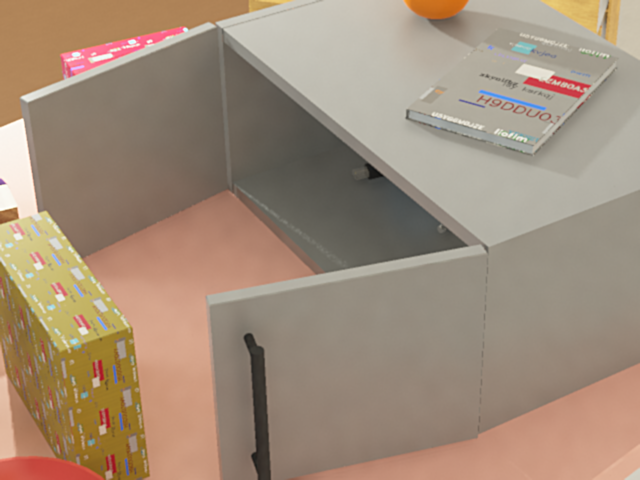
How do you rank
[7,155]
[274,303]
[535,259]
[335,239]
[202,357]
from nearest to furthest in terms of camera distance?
[274,303] → [535,259] → [202,357] → [335,239] → [7,155]

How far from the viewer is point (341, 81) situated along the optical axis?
1427 mm

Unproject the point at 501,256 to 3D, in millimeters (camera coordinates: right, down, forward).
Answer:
(147, 13, 1211)

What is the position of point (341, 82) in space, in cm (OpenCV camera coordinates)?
(2.0, -15.0, 142.5)

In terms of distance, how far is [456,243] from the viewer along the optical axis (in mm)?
1526

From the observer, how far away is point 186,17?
377.7 centimetres

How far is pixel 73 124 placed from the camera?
57.27 inches

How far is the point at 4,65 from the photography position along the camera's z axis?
358.6cm

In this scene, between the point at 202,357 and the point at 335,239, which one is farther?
the point at 335,239

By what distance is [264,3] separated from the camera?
3.191m

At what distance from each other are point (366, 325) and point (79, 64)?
2.147ft

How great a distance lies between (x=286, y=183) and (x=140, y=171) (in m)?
0.171

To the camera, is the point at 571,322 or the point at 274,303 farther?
the point at 571,322

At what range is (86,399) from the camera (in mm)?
1198

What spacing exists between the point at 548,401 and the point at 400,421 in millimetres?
156

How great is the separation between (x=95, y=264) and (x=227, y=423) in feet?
1.236

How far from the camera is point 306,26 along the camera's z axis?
1.523 metres

